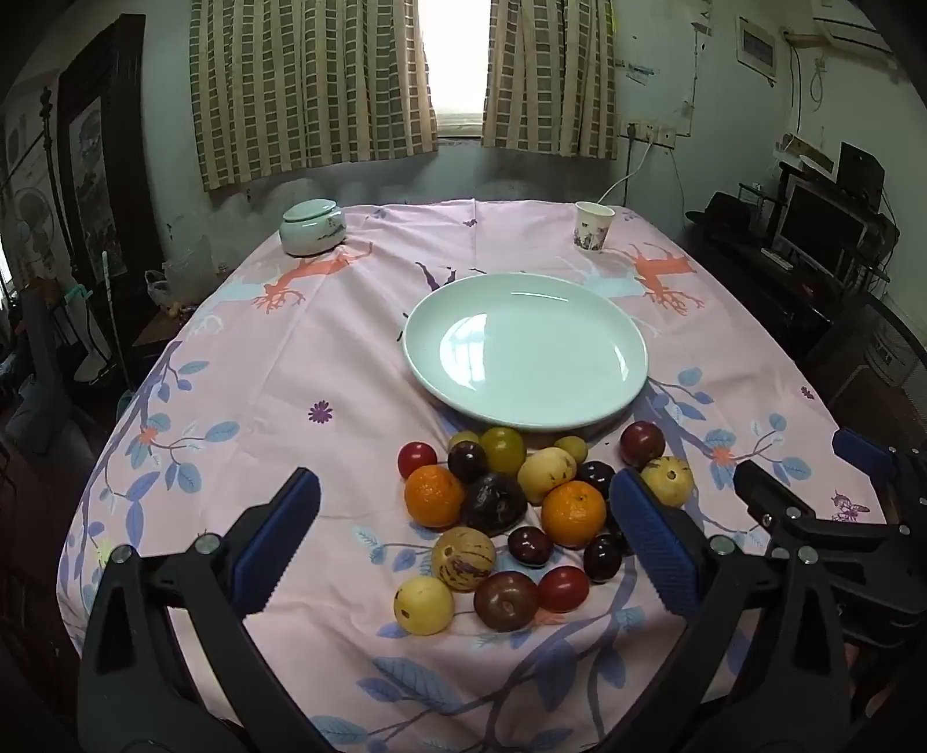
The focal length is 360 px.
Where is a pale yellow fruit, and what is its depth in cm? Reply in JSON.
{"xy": [551, 466], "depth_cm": 23.2}
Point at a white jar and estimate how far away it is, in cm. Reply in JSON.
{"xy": [313, 228], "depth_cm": 58.1}
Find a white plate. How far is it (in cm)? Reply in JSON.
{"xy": [522, 351], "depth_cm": 38.0}
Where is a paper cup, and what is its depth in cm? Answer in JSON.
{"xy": [594, 218], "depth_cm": 53.7}
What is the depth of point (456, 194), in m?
1.20
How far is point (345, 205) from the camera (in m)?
1.19
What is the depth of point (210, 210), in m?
1.11
